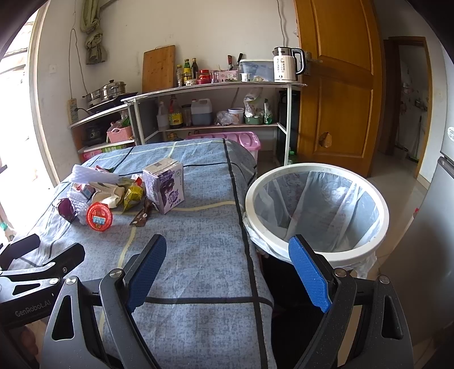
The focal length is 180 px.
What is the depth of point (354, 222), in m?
0.28
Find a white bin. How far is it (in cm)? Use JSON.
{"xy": [325, 203], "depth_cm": 33.7}
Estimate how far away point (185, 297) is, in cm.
14.7
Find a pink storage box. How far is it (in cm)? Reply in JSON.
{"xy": [248, 140], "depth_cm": 112.8}
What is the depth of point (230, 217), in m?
0.24
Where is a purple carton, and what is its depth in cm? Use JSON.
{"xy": [163, 177], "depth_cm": 23.1}
